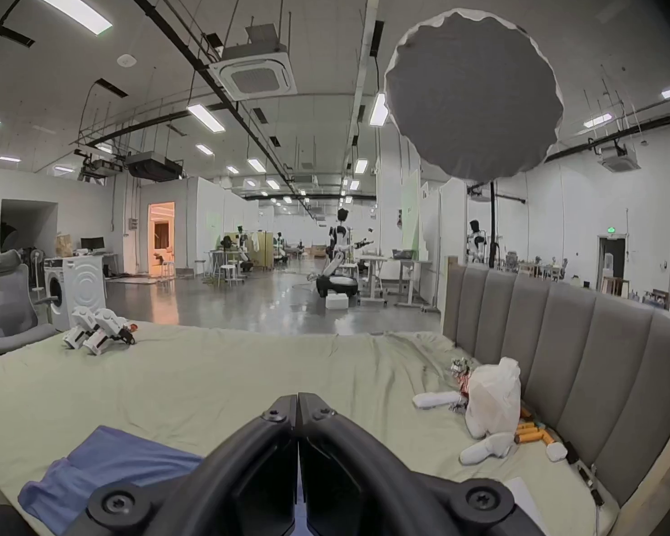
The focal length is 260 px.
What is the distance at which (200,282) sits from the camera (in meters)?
5.777

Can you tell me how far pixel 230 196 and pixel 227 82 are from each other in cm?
544.8

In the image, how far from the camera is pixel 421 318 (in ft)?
10.772

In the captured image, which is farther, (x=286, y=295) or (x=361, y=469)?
(x=286, y=295)

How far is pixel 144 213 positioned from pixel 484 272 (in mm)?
9033

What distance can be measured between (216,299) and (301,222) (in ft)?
14.857

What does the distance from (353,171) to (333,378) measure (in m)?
7.855

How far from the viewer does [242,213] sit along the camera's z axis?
8155mm

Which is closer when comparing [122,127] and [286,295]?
[286,295]

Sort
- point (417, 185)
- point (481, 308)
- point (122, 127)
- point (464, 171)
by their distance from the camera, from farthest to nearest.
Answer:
point (122, 127) > point (417, 185) > point (464, 171) > point (481, 308)

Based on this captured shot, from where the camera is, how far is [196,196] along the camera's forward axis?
6733 mm

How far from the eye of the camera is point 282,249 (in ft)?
25.742

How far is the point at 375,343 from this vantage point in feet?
3.556

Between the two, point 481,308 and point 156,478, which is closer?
point 156,478

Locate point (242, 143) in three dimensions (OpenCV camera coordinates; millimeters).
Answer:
(-2957, -4227, 7611)

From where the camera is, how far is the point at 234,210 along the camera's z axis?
7.992 metres

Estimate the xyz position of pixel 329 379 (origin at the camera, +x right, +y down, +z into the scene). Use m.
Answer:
(-0.013, 0.353, 0.763)

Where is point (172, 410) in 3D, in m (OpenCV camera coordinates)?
(-0.412, 0.367, 0.501)

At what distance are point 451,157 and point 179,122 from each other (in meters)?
8.645

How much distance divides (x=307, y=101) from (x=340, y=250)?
496.0 cm

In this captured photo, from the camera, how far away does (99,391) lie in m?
0.480

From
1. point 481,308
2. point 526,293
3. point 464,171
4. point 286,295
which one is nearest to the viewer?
point 526,293

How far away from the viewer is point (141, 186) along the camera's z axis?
6633 millimetres
